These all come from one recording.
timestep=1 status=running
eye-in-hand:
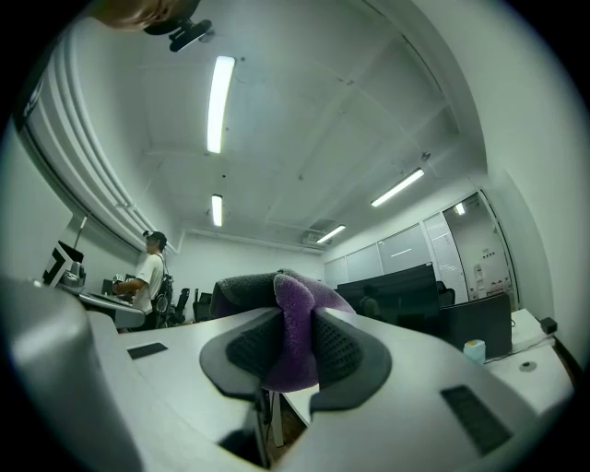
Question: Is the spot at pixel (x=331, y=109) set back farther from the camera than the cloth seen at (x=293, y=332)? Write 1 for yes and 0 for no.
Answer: 1

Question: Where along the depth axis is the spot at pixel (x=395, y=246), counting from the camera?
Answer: 309 centimeters

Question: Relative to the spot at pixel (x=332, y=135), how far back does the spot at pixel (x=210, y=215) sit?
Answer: 158 centimeters

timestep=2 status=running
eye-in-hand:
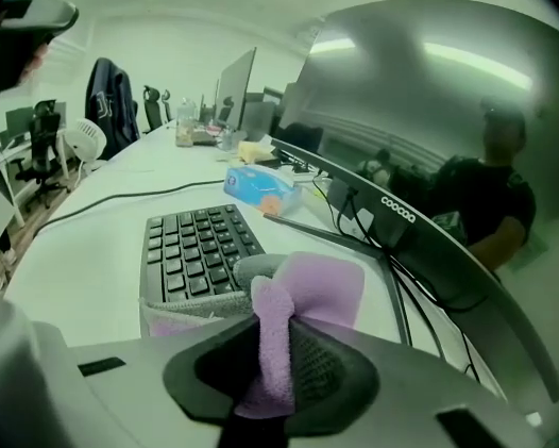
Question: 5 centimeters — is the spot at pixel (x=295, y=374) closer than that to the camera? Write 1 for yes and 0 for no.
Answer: 0

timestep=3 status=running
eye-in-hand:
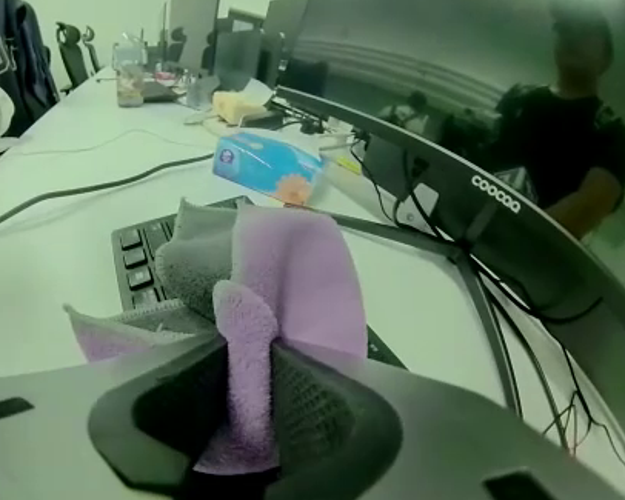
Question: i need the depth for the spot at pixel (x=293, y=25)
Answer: 68 centimeters

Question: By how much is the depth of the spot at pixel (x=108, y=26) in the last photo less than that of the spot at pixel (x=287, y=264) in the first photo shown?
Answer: 356 centimeters

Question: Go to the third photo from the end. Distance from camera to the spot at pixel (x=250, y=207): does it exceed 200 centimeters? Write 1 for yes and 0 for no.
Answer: 1

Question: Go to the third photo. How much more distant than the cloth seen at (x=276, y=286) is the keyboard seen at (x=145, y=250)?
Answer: 3 centimeters

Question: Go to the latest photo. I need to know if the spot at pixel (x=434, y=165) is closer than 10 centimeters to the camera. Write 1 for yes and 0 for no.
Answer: 0

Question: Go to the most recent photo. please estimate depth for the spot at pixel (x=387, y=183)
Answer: 37 centimeters

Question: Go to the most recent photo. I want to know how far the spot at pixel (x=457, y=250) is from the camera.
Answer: 27 centimeters

